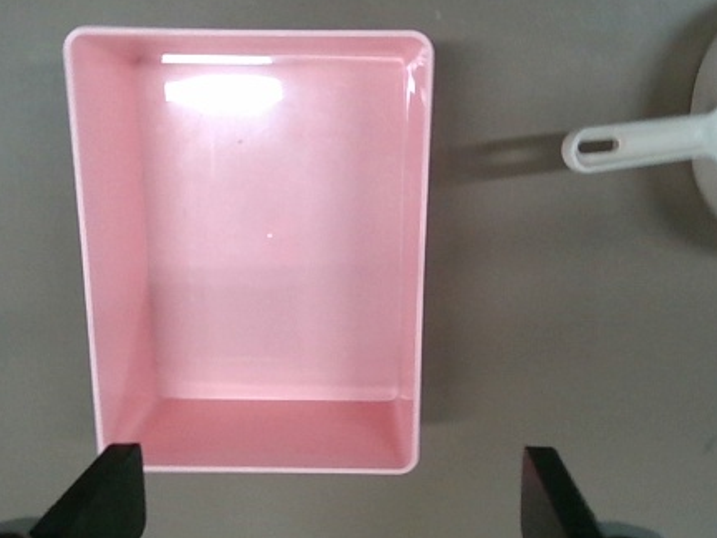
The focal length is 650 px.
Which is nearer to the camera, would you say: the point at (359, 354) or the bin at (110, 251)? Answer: The bin at (110, 251), I think.
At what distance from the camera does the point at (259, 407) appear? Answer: Roughly 57.4 centimetres from the viewpoint.
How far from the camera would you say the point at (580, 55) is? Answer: About 50.9 centimetres.
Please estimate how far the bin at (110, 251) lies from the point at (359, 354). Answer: The distance is about 22.5 centimetres.
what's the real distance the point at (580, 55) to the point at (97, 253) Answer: The distance is about 40.3 centimetres.
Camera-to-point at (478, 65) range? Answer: About 51.1 centimetres from the camera.
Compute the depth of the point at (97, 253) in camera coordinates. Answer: Maybe 46.3 centimetres.
